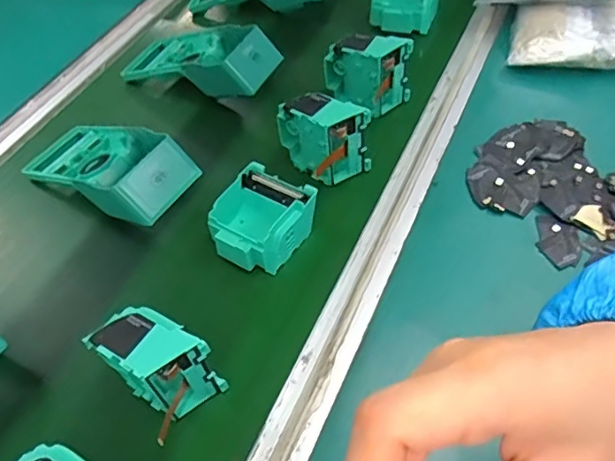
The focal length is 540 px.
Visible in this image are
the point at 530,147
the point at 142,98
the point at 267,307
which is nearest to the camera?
the point at 267,307

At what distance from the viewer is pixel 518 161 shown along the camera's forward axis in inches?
19.33

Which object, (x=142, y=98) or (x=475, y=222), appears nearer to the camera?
(x=475, y=222)

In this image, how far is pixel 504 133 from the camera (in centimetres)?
51.7

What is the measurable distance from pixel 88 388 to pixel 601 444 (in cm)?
35.9

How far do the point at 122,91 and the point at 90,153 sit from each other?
13.2 cm

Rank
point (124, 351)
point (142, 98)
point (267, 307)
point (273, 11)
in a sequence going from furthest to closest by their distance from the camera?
point (273, 11) → point (142, 98) → point (267, 307) → point (124, 351)

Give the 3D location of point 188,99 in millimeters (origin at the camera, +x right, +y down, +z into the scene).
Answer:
(-134, -148, 611)

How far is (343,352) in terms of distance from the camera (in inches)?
15.65

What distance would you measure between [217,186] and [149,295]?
12.4 centimetres

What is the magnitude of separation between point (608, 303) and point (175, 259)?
35.3 cm

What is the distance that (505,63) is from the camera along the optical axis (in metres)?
0.580

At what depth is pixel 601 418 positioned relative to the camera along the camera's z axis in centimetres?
16.4

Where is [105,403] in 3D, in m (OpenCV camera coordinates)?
(-0.148, 0.127, 0.397)

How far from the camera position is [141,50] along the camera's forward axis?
692mm

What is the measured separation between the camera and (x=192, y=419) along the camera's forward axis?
0.389 m

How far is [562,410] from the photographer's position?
0.525 feet

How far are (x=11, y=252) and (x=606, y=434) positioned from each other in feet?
1.653

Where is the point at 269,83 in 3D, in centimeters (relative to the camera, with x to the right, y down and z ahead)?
(-4.4, -16.7, 61.4)

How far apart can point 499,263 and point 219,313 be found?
0.752ft

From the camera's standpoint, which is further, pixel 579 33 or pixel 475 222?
pixel 579 33

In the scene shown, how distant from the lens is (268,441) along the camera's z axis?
0.363 metres

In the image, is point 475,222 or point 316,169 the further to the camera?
point 316,169
